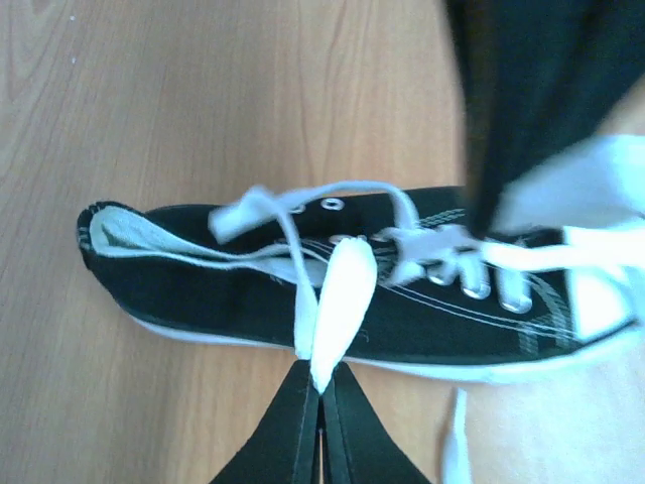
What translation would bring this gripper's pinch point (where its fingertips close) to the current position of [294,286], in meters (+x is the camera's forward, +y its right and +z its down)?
(0.058, -0.010, -0.018)

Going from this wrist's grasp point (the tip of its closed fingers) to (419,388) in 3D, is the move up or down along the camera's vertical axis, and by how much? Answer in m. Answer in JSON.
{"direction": "down", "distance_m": 0.034}

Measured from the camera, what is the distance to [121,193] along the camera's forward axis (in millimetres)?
221

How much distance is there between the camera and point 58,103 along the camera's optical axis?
9.47 inches

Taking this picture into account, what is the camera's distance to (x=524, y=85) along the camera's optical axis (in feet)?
0.22

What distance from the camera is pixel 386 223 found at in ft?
0.56

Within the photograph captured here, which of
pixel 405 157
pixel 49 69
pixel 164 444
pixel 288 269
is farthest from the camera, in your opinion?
pixel 49 69

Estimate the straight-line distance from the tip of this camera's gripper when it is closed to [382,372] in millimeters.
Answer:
101

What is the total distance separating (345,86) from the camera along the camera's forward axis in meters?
0.24

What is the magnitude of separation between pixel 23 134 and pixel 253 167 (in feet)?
0.47

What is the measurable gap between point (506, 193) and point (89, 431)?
203 mm

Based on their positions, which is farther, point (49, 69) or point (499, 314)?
point (49, 69)

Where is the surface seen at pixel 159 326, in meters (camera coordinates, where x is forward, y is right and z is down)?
(0.171, -0.069, 0.036)

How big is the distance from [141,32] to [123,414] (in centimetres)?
23.3

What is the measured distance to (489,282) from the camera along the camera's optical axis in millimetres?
165

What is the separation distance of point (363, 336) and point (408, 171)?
0.336ft

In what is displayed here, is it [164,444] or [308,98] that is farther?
[308,98]

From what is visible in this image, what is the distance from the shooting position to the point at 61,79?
9.70 inches

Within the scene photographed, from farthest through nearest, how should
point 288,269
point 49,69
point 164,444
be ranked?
1. point 49,69
2. point 164,444
3. point 288,269

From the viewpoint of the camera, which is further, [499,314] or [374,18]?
[374,18]

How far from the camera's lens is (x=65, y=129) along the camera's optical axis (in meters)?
0.23

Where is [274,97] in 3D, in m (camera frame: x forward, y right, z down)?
(0.239, -0.027, -0.089)

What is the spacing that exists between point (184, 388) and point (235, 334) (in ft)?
0.15

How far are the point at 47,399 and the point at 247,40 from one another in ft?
0.76

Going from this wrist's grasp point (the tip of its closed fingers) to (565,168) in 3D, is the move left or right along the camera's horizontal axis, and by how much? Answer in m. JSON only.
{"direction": "right", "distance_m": 0.040}

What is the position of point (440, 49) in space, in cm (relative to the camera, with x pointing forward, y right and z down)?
(24.9, 7.8, -12.4)

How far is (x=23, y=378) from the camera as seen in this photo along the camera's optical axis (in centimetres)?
19.0
